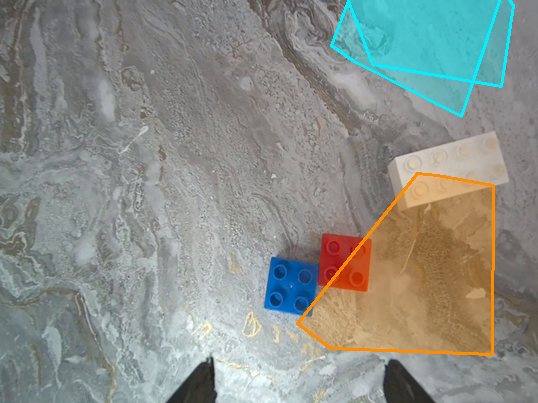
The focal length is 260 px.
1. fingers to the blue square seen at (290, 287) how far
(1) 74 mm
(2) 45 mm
1
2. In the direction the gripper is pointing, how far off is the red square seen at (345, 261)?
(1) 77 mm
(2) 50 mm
1
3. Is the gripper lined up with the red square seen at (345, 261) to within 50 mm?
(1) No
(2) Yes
2
